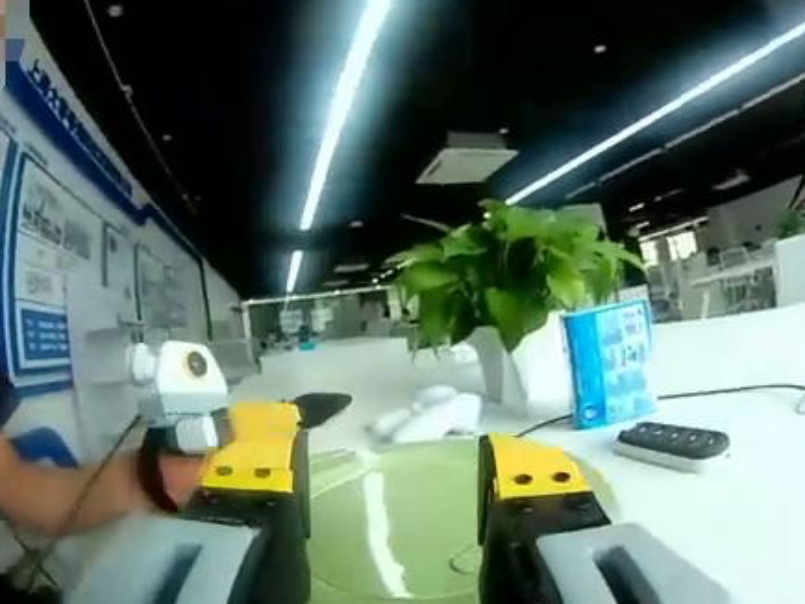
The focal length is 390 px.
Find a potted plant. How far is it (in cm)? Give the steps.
Pixel: (493, 284)
Edge pixels: (453, 344), (555, 212)
Apparent size = √((555 − 453)² + (344 − 212)²) = 167 px
Actual size ≈ 24.8 cm
Depth = focal length × actual size ÷ apparent size = 390 × 24.8 ÷ 167 = 57.9 cm
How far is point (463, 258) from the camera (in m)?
0.531
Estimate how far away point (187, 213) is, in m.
4.513
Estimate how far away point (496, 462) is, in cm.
8.8
